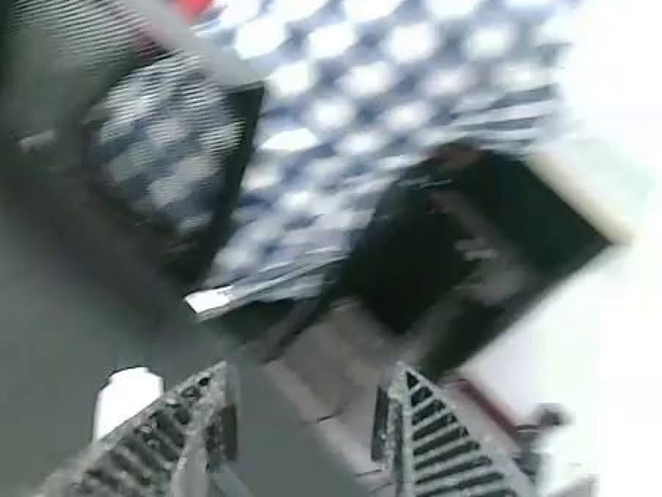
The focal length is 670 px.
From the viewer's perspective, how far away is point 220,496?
0.460 m

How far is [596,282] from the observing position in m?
1.449

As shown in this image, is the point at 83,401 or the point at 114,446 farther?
the point at 83,401

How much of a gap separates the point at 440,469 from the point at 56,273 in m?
0.480

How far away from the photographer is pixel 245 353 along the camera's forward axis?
0.568 meters

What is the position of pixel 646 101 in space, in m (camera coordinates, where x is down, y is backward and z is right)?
(-0.339, -1.624, 0.726)

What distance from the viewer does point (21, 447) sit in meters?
0.407

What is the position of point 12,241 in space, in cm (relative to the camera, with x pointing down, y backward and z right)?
(-0.6, -51.8, -25.3)

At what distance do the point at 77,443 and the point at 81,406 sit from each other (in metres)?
0.029

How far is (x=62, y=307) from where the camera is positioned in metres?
0.500

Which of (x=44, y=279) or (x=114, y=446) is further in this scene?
(x=44, y=279)

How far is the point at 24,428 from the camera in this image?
418 mm

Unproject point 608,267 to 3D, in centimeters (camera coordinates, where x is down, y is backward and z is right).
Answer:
(4.1, -143.5, 57.2)

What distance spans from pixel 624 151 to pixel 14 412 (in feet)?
5.212

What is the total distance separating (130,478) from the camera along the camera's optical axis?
9.4 cm

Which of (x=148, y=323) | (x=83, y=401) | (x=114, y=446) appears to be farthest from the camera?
(x=148, y=323)

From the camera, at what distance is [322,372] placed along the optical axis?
5.706ft

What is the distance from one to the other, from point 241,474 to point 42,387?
154 millimetres

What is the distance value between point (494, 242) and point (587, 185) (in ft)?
0.738

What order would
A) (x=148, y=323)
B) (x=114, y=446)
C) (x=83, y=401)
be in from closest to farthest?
(x=114, y=446) < (x=83, y=401) < (x=148, y=323)

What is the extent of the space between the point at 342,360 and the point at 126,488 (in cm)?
173.4

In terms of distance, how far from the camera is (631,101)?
5.365ft
